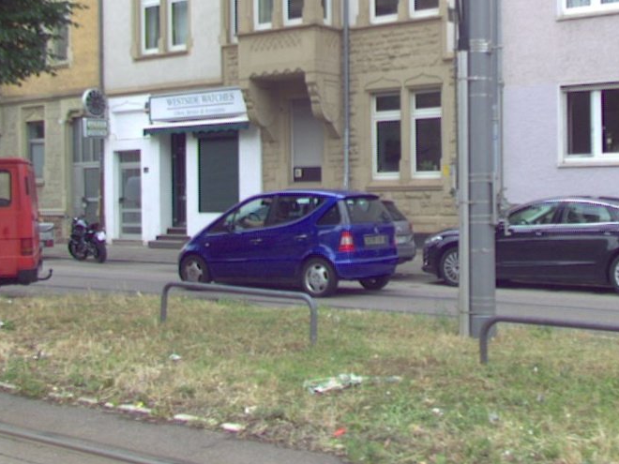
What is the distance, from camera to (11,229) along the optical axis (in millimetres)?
12809

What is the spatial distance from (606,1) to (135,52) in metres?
13.3

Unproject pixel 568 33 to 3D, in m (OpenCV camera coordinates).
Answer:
(5.17, -3.85, 18.29)

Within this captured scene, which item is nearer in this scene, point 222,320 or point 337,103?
point 222,320

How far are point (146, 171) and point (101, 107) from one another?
7.63 feet

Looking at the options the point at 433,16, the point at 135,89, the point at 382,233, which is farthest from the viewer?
the point at 135,89

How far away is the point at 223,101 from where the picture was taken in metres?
23.9

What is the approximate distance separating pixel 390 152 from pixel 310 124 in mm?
2134

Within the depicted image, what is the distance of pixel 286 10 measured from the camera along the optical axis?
21.6 metres

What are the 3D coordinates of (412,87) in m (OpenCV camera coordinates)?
(2.31, -3.12, 20.65)

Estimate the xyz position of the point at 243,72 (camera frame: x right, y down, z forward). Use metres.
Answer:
(-1.56, -3.70, 22.17)

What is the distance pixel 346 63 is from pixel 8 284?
10.6m

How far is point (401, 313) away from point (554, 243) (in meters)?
3.67

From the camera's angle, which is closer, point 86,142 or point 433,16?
point 433,16

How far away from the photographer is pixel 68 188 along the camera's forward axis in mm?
27980

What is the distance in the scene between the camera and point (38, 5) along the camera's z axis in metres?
12.3

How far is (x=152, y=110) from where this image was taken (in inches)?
1005

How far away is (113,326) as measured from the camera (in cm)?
939

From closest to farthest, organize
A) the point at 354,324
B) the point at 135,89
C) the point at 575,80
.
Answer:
1. the point at 354,324
2. the point at 575,80
3. the point at 135,89

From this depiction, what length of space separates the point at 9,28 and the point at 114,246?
1574 centimetres

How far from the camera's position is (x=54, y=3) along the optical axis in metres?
13.2

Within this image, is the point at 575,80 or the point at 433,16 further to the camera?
the point at 433,16

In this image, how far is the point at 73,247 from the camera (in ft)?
76.5
